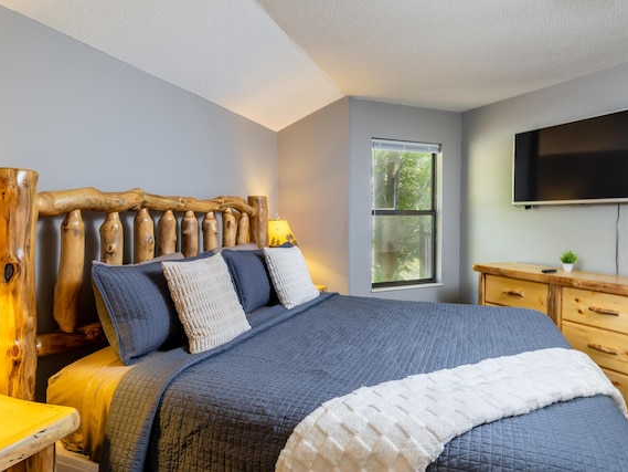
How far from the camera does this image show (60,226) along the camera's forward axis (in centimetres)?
170

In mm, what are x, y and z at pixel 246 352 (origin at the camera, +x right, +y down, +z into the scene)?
(-267, 459, 1551)

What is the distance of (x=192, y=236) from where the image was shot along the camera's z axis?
2.35 meters

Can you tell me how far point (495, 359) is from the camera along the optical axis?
1413mm

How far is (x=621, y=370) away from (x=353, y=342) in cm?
181

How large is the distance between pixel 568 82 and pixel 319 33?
2.03 m

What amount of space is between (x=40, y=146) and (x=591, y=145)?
3298 millimetres

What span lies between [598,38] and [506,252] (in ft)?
5.86

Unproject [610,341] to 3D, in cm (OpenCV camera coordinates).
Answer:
(179, 63, 237)

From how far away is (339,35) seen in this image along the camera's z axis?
230cm

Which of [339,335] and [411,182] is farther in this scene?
[411,182]

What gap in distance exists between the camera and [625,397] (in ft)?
7.57

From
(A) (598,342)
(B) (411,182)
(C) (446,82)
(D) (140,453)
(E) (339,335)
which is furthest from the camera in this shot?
(B) (411,182)

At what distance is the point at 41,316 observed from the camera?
5.35ft

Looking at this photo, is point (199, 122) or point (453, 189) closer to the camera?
point (199, 122)

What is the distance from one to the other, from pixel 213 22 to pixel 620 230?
2.91m

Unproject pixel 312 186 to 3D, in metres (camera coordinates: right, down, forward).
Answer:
(-0.01, -0.45, 3.54)

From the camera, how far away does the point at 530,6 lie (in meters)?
1.95

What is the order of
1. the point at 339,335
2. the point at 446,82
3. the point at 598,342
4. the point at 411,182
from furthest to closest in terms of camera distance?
1. the point at 411,182
2. the point at 446,82
3. the point at 598,342
4. the point at 339,335

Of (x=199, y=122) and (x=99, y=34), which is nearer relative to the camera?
(x=99, y=34)

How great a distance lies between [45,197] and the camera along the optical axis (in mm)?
1546

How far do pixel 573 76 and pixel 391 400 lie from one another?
9.78ft

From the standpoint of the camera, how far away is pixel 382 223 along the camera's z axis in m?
3.68
